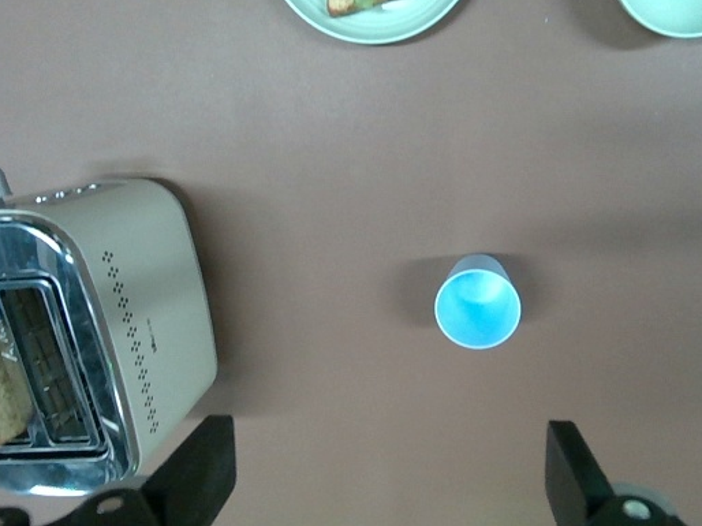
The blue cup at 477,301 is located 0.404 metres from the end effector's fingertips.
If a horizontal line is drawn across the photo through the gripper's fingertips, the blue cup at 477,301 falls above it.
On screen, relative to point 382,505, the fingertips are higher.
